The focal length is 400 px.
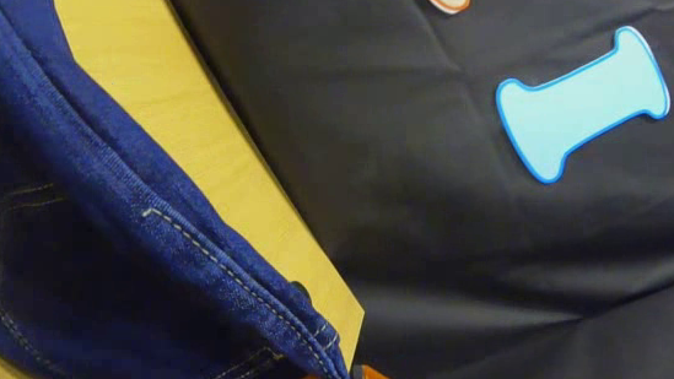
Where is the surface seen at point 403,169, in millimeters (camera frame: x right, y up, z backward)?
(86, 29, -505)

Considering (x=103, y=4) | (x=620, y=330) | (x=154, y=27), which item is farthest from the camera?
(x=620, y=330)

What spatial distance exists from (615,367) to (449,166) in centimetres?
50.6

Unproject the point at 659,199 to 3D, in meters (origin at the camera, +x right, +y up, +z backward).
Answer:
(0.516, -0.012, -0.471)

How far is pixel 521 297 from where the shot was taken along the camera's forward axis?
58.8 cm

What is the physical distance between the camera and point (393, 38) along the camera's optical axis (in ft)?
1.446

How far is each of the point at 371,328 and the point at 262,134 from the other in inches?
16.21

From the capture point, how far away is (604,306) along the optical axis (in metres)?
0.573

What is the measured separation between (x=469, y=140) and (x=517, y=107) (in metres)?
0.081

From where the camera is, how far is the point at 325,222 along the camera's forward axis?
1.854 ft

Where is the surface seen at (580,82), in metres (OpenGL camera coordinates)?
(0.319, 0.164, -0.429)

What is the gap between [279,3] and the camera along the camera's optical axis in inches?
17.60

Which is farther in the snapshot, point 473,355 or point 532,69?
point 473,355

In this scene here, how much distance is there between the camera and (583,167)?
1.542ft

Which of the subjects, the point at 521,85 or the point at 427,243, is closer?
the point at 521,85

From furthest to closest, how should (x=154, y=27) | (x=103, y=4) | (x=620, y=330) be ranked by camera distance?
(x=620, y=330) → (x=154, y=27) → (x=103, y=4)

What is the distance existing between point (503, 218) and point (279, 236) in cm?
31.2

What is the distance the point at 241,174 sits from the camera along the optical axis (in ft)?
1.594

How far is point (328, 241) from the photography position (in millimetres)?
578

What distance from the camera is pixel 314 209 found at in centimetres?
55.9

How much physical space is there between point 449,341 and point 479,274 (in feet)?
0.574

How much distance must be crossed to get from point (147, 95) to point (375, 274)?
436 millimetres

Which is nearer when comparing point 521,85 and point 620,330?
point 521,85
